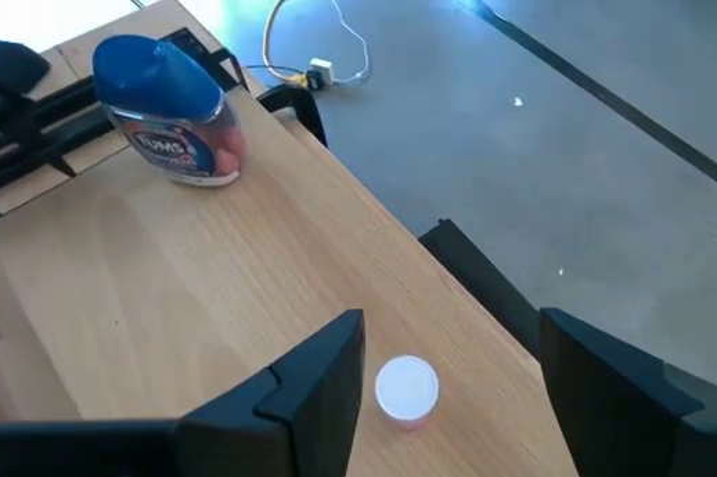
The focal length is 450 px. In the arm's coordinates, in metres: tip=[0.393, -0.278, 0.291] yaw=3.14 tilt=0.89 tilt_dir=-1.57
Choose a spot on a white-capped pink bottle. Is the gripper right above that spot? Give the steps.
White-capped pink bottle: pixel (407, 390)
Going straight down, the gripper lands at: (438, 426)
Error right in the image ≈ -0.014 m
Error up in the image ≈ 0.005 m
Image right, in the arm's axes = (cos(yaw), sin(yaw)) = (cos(3.14), sin(3.14)) = (-1.000, 0.002)
Image up, in the arm's axes = (-sin(yaw), cos(yaw)) = (-0.002, -1.000)
Move = error right × image right + error up × image up = -0.014 × (-1.000, 0.002) + 0.005 × (-0.002, -1.000) = (0.014, -0.005) m
New position = tip + move = (0.393, -0.278) + (0.014, -0.005) = (0.407, -0.283) m
Length of the move = √(0.014² + (-0.005)²) = 0.015 m
Lined up (within 0.02 m)? 0.015 < 0.02, so yes
